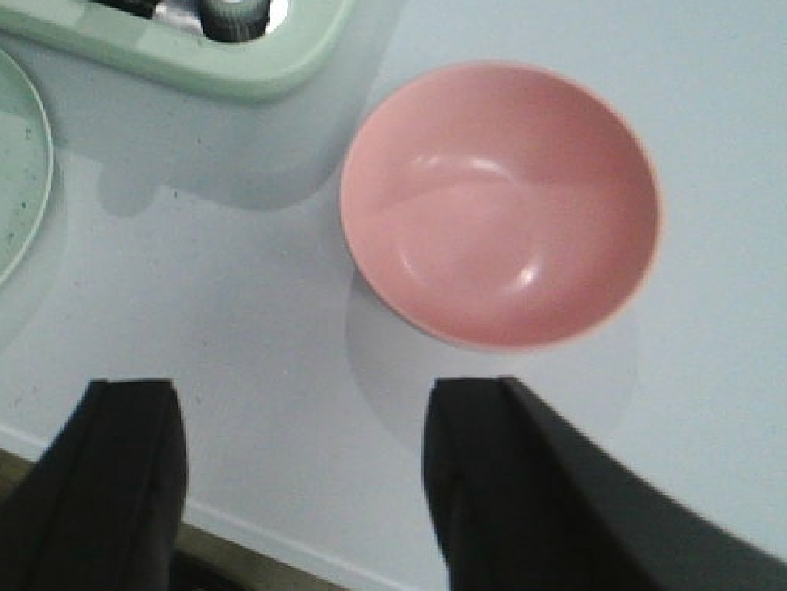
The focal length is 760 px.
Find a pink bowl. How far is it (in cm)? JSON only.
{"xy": [499, 203], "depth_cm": 37.4}
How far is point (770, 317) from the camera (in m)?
0.36
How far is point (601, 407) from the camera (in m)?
0.36
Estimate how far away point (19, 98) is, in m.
0.41
